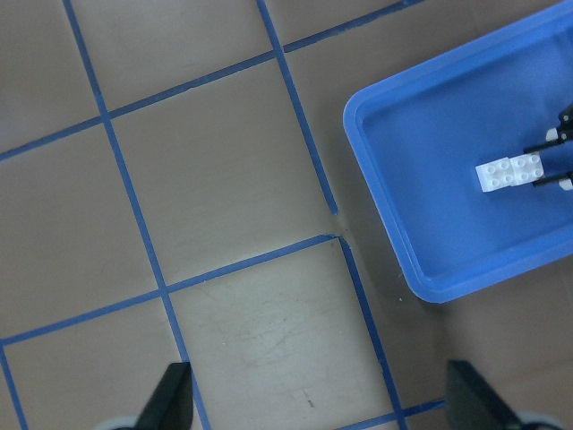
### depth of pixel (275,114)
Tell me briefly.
From where the picture was taken, pixel (275,114) is about 0.526 m away.

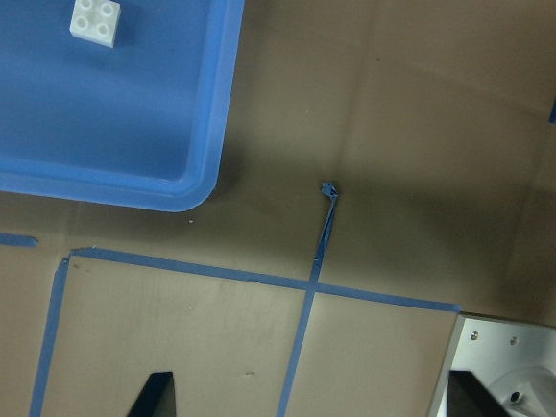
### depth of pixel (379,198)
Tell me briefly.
From where the picture was taken, pixel (379,198) is about 0.472 m away.

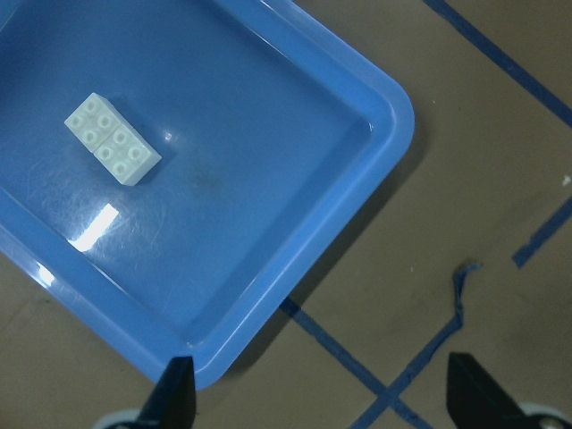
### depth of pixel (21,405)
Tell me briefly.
From where the picture was taken, pixel (21,405) is about 0.330 m away.

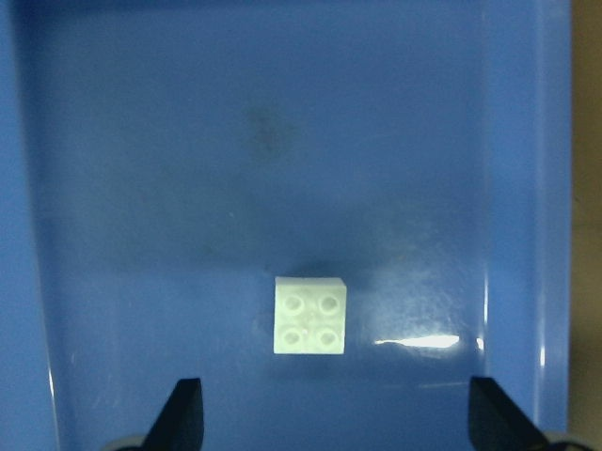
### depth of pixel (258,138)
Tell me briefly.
From where the picture was taken, pixel (258,138) is about 0.207 m away.

